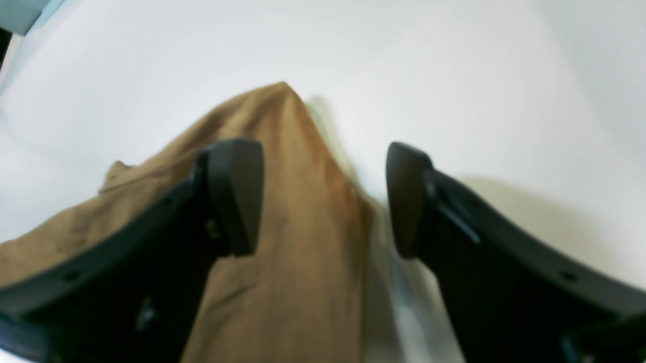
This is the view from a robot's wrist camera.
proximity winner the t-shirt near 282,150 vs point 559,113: point 559,113
